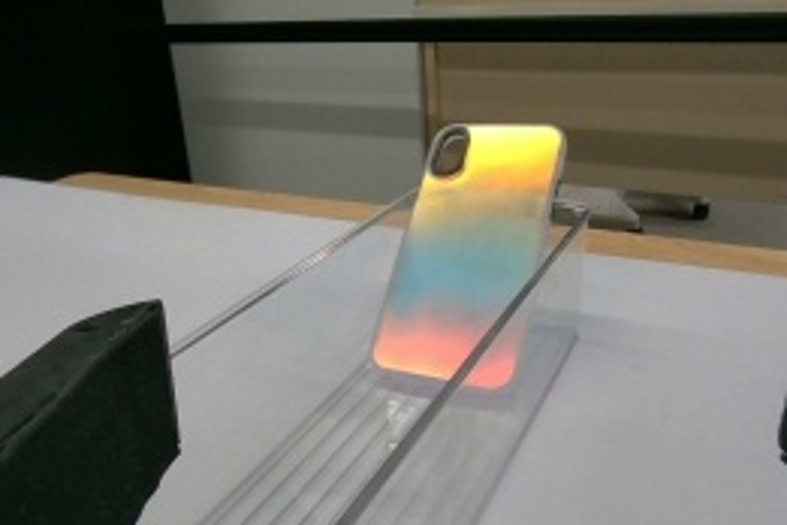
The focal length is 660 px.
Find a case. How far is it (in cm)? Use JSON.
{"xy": [309, 517], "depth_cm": 24.6}
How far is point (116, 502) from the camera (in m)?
0.077
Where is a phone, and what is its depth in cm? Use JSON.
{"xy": [474, 242], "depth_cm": 32.6}
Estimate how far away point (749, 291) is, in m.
0.390
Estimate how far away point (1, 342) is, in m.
0.378
